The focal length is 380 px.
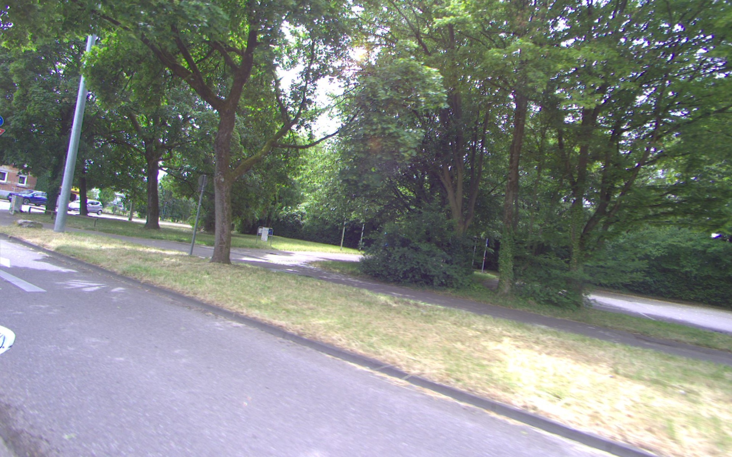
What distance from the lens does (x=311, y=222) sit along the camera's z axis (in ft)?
174

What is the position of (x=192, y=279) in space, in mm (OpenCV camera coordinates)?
(-3857, 857, 8267)

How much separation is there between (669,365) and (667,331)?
6.36 metres

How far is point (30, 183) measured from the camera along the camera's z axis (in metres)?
44.9

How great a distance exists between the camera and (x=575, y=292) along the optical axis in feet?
42.5

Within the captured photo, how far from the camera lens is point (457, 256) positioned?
15.0 m

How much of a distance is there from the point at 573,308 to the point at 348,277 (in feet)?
26.0

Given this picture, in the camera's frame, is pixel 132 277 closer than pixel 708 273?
Yes

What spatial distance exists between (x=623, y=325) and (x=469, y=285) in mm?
5275

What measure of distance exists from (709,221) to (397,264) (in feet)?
33.1

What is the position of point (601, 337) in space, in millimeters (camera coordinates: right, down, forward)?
(5686, 2316, 9155)

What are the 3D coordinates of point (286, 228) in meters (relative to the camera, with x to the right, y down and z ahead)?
(-11.86, -1.49, 54.98)

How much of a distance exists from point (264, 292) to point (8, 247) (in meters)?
8.32

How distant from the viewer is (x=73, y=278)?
756cm

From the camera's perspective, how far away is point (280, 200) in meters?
38.1

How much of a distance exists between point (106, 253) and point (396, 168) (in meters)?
10.5

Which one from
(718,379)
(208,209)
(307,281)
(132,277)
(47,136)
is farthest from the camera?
(208,209)

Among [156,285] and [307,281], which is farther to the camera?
[307,281]

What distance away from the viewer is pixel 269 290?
814cm

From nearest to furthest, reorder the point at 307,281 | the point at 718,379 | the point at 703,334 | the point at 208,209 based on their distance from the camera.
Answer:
the point at 718,379 → the point at 307,281 → the point at 703,334 → the point at 208,209

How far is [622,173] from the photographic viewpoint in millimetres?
11746

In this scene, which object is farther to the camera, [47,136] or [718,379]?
[47,136]

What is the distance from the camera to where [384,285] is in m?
13.5
